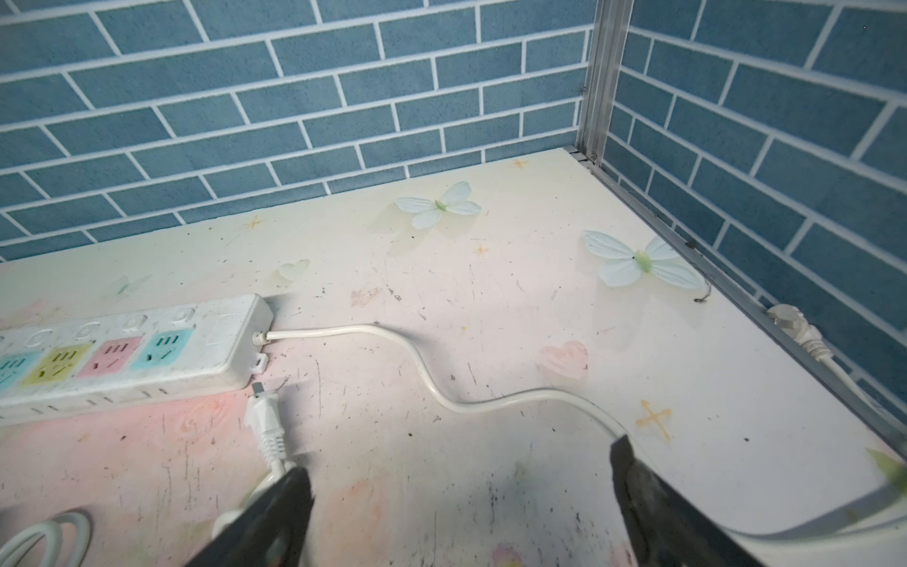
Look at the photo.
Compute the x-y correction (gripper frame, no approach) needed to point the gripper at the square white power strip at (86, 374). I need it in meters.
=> Left by 0.291 meters, then down by 0.074 meters
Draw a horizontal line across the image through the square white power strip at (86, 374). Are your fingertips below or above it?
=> Below
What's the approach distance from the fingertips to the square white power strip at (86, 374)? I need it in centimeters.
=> Approximately 13.0 centimeters
